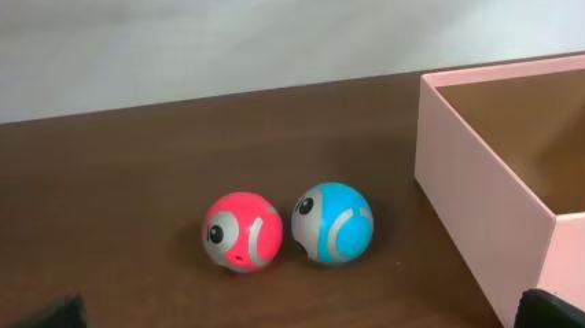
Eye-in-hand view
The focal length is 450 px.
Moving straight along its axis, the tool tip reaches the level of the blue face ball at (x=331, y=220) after 0.182 m.
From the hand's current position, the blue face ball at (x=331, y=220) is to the right.
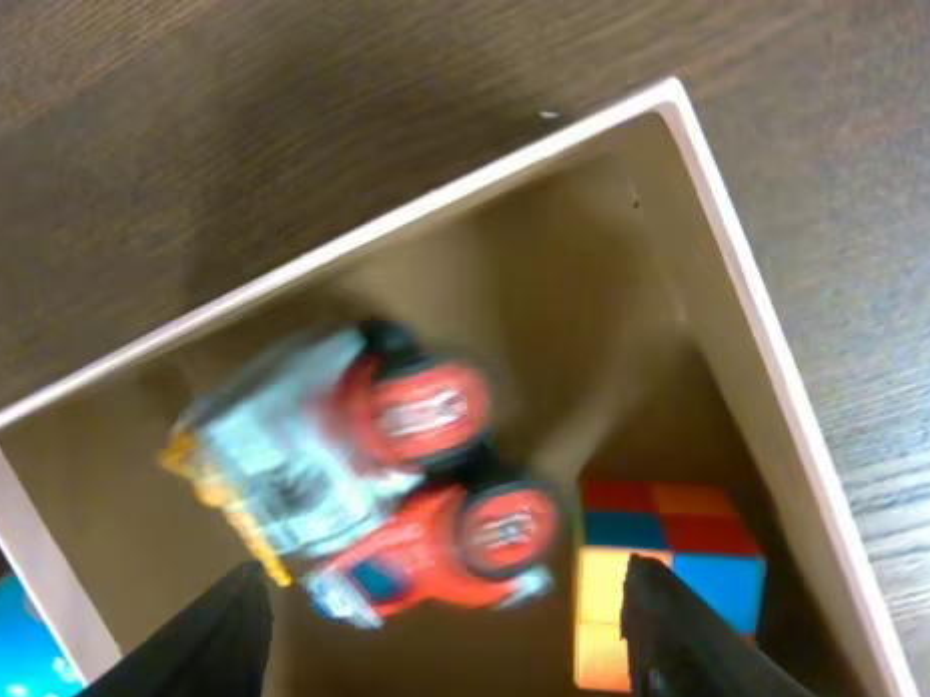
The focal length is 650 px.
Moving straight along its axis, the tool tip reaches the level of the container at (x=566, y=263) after 0.144 m.
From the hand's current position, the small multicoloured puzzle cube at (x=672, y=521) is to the right.
